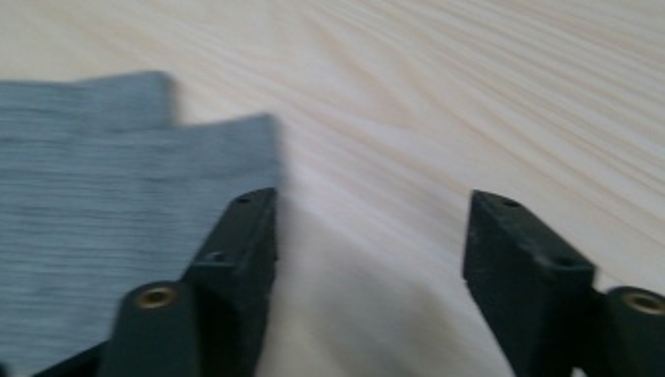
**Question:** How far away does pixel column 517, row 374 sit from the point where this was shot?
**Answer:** Approx. 7.5 cm.

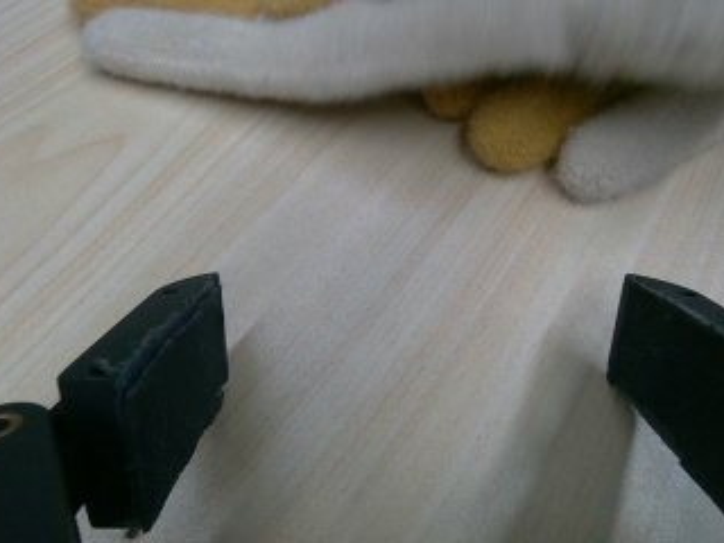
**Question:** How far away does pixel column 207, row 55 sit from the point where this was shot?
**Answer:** Approx. 13.6 cm.

